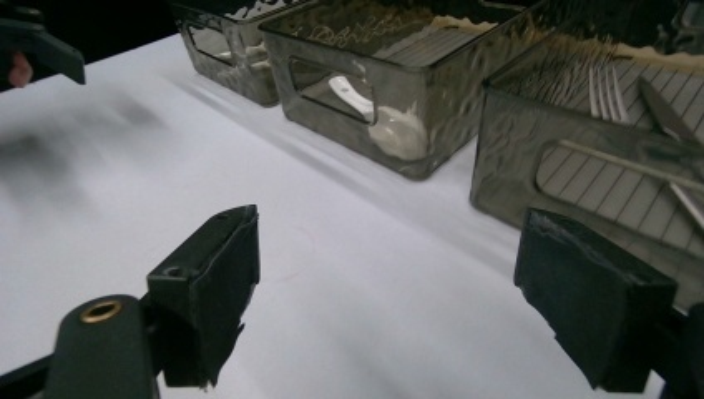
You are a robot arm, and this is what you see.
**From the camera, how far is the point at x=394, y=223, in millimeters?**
209 mm.

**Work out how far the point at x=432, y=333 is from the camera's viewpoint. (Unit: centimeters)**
15.9 cm.

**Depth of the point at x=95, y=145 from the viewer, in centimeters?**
32.0 cm.

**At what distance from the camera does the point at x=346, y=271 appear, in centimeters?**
18.9 cm.

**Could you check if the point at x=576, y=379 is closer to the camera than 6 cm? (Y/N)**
N.

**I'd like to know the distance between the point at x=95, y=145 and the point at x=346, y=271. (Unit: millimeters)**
275 mm.

